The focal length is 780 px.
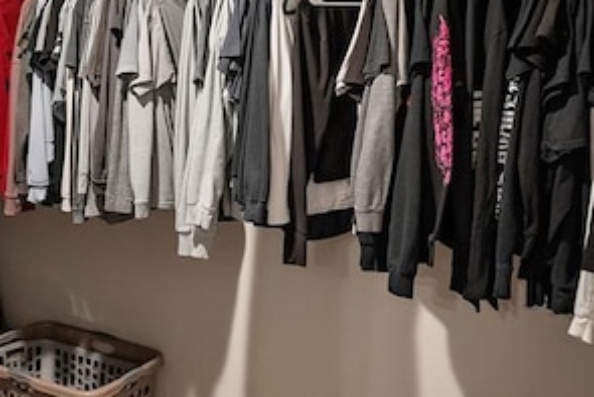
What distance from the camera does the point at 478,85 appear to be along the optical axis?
1.82 meters

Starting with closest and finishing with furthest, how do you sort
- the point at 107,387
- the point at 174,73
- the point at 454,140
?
the point at 454,140
the point at 174,73
the point at 107,387

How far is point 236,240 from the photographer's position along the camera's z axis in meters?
2.72

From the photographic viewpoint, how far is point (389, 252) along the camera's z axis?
1898mm

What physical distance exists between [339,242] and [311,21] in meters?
0.82

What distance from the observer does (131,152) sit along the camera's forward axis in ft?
7.14

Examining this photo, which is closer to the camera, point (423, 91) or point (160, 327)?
point (423, 91)

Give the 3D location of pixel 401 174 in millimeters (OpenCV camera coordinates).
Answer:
(235, -59, 1868)

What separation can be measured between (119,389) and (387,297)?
0.96 m

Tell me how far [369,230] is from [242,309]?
0.96 metres

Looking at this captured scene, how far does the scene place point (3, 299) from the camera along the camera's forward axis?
3351 mm

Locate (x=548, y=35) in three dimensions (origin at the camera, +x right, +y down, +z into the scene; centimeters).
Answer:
(50, -34, 168)

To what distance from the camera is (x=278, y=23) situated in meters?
1.96

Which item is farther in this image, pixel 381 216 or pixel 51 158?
pixel 51 158

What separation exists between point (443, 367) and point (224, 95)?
1089 millimetres

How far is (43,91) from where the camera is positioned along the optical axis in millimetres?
2304

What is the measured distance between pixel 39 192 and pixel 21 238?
3.33 feet

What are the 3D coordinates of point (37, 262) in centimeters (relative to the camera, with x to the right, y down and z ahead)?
(-110, 28, 321)

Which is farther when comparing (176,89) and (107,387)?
(107,387)

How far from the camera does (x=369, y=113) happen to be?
189 cm

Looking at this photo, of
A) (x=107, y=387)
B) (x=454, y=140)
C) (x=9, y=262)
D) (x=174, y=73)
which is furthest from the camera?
(x=9, y=262)

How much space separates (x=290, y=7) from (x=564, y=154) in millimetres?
721

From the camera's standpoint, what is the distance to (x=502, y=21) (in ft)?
5.81
